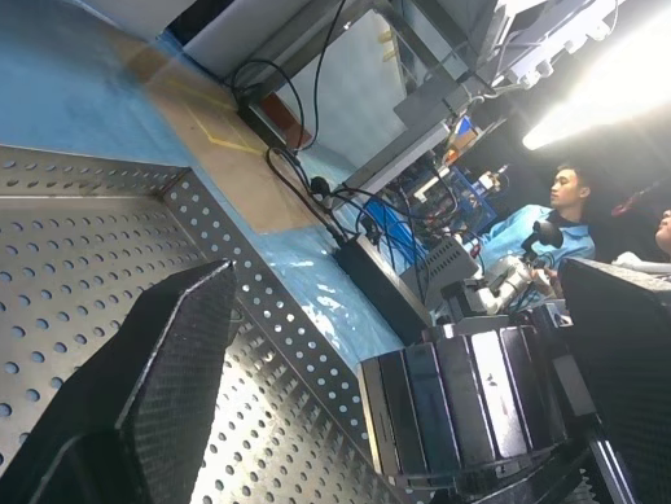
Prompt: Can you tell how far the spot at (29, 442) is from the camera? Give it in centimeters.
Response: 6.0 centimeters.

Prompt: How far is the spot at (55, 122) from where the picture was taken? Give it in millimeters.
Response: 375 millimeters.

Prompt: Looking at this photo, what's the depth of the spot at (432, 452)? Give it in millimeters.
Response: 134 millimeters.

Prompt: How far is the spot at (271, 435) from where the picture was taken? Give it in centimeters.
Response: 33.6 centimeters.

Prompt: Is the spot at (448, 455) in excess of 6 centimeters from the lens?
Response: Yes.

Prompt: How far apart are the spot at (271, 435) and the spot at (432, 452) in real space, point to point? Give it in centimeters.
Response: 22.4 centimeters.

